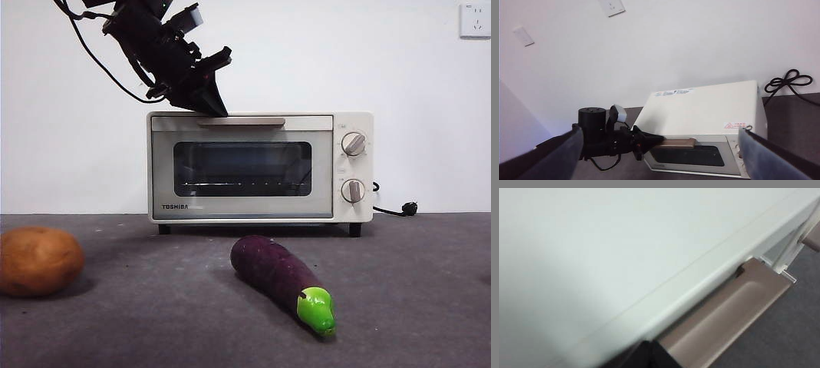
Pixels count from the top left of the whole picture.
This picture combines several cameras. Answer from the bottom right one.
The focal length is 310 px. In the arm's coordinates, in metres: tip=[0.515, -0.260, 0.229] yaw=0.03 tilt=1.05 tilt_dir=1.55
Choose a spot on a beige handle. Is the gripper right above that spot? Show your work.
Beige handle: pixel (731, 316)
Going straight down, the gripper lands at: (652, 363)
Gap right in the image ≈ 0.041 m
Gap up in the image ≈ 0.034 m
Image right, in the arm's axes = (cos(yaw), sin(yaw)) = (cos(0.03), sin(0.03)) = (1.000, 0.030)
Image up, in the arm's axes = (-sin(yaw), cos(yaw)) = (-0.030, 1.000)
Move = gap right × image right + gap up × image up = 0.041 × (1.000, 0.030) + 0.034 × (-0.030, 1.000) = (0.040, 0.035) m
Goal = tip + move = (0.515, -0.260) + (0.040, 0.035) = (0.555, -0.225) m
Length of the move = √(0.040² + 0.035²) = 0.053 m
Lined up (within 0.02 m)? 0.053 ≥ 0.02, so no
